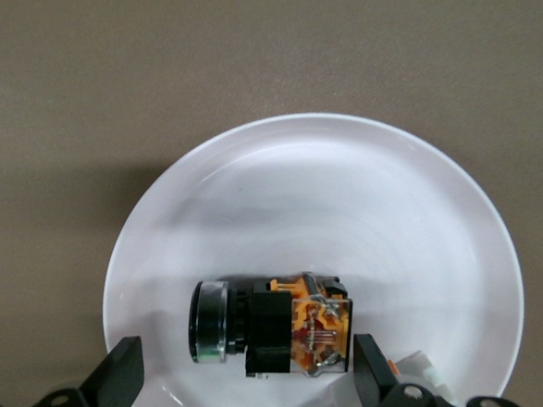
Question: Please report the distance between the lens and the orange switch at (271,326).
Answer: Roughly 0.148 m.

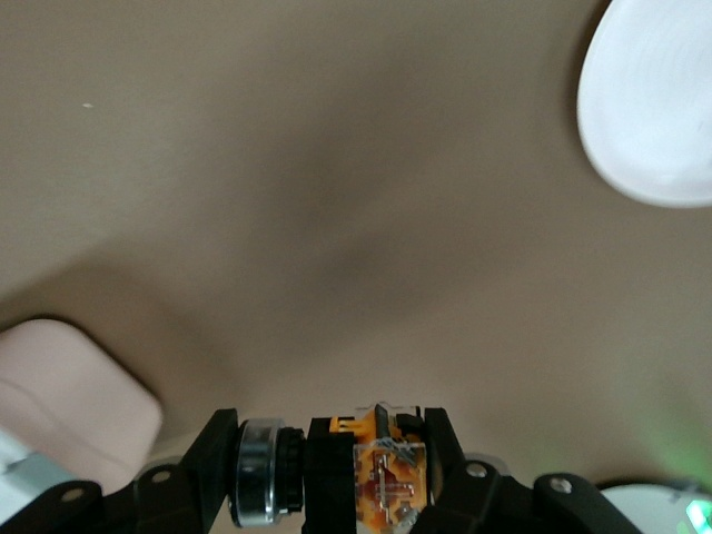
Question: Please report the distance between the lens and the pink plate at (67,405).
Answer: Roughly 0.406 m.

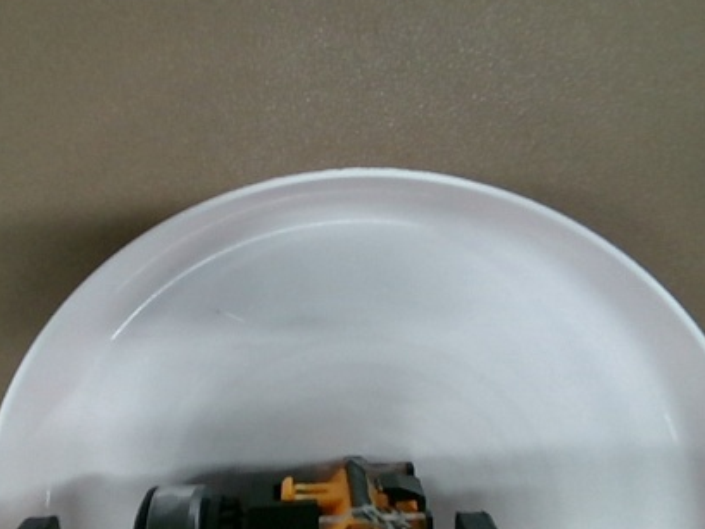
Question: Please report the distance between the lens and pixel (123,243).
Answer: Roughly 0.165 m.

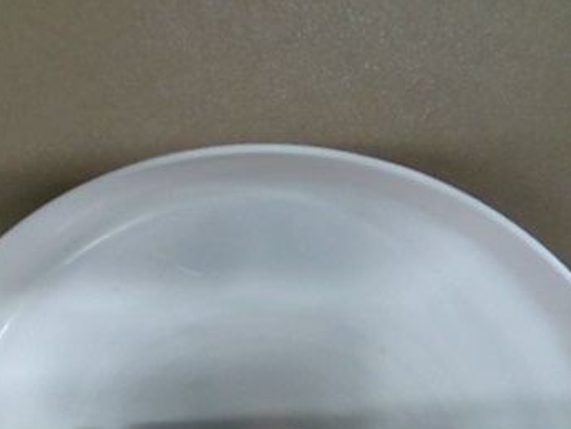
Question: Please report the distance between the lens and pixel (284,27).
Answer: Roughly 0.152 m.

